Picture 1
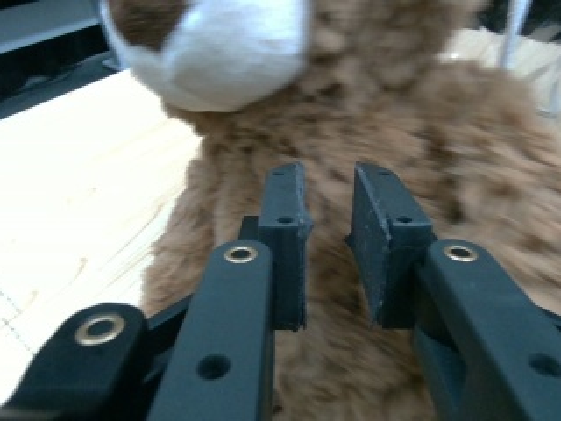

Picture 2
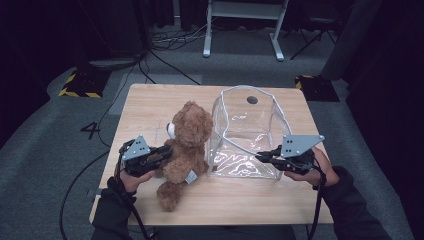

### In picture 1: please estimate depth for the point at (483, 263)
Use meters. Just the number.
0.071

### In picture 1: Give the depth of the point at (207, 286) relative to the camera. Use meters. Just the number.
0.068

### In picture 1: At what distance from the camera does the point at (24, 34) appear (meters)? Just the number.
1.715

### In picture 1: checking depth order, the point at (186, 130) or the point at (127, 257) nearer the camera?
point at (127, 257)

